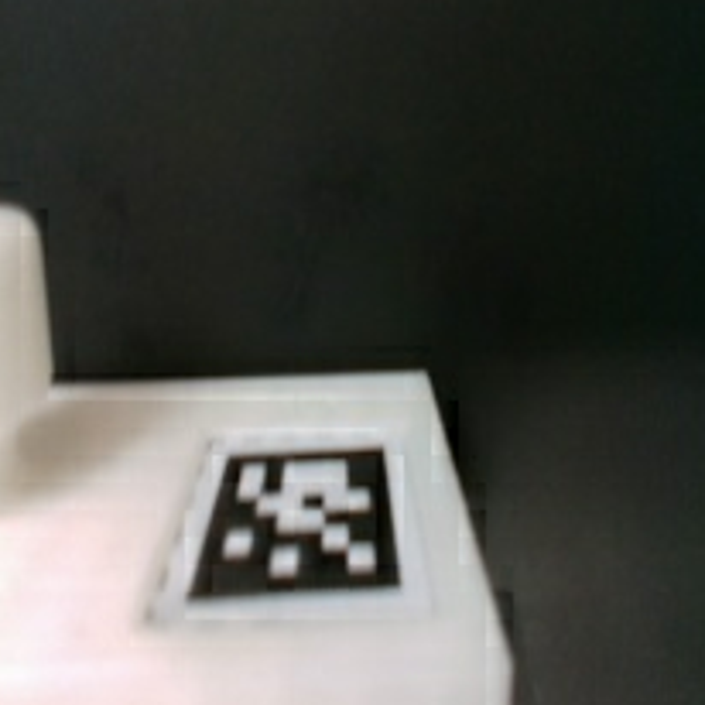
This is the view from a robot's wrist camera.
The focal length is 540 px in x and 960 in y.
* **camera depth of the point at (94, 515) (cm):** 6.5
* **depth of the point at (398, 114) (cm):** 8.3
* **distance from camera to the point at (419, 231) (cm):** 8.6
* **depth of the point at (703, 172) (cm):** 8.5
* **estimated depth of the point at (49, 49) (cm):** 8.0
* **direct distance the point at (703, 172)–the point at (679, 39) (cm):** 1.3
* **real distance the point at (610, 477) to the point at (94, 515) (cm):** 8.0
